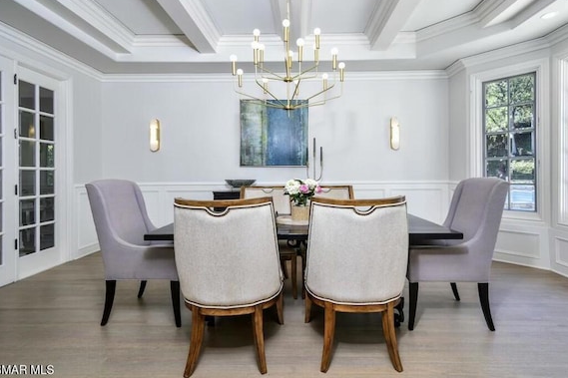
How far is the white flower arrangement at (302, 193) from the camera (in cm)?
216.0
